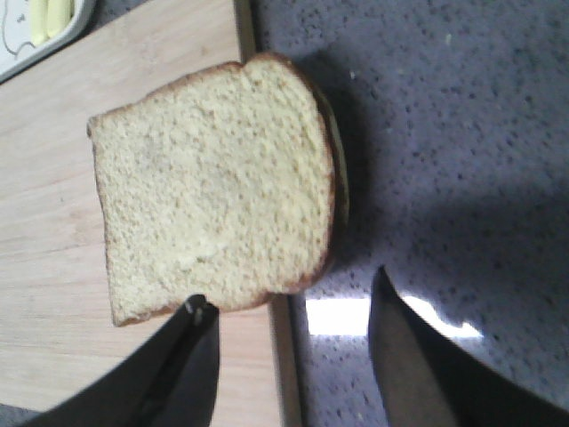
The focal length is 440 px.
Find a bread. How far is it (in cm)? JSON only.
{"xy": [214, 168], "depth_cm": 20.4}
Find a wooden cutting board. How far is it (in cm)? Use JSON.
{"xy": [60, 342], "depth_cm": 29.3}
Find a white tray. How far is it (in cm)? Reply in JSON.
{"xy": [19, 52], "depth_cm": 35.2}
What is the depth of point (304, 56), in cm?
22.0
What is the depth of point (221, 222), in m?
0.201
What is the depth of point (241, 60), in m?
0.220
